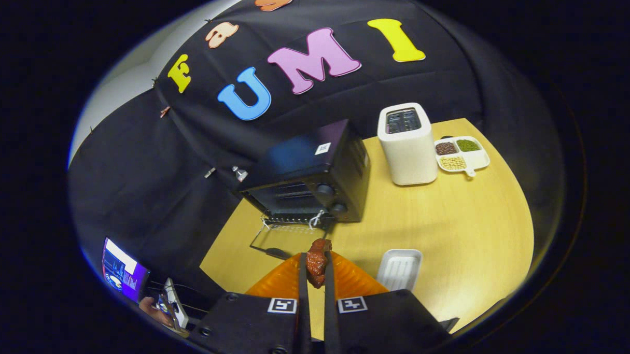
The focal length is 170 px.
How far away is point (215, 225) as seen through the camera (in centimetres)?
107.9

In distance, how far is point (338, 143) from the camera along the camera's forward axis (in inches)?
13.69

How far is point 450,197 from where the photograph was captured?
0.951ft

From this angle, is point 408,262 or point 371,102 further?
point 371,102

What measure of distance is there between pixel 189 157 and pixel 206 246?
0.784 metres

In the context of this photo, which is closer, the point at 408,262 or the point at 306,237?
the point at 408,262

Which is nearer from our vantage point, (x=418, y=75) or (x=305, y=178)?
(x=305, y=178)

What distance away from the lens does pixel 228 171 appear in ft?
3.693

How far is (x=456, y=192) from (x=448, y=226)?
0.334ft

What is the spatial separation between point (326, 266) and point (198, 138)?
4.273ft

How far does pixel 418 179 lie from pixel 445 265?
0.785ft

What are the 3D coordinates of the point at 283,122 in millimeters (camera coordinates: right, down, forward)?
(-165, -332, 840)

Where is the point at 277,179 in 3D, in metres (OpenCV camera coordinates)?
(-0.083, 0.005, 0.368)

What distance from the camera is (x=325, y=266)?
4.24 inches

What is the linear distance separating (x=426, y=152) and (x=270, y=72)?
0.759m

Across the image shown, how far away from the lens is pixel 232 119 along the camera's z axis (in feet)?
2.905

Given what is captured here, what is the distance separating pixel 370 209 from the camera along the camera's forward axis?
15.92 inches

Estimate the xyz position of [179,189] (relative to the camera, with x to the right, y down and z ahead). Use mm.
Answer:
(-988, 92, 942)

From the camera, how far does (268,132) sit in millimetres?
907

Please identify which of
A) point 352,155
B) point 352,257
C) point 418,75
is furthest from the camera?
point 418,75

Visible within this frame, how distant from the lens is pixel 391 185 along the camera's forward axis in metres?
0.427

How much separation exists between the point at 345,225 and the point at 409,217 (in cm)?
16.1

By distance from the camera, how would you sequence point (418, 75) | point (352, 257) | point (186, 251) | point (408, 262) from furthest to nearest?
point (186, 251) → point (418, 75) → point (352, 257) → point (408, 262)
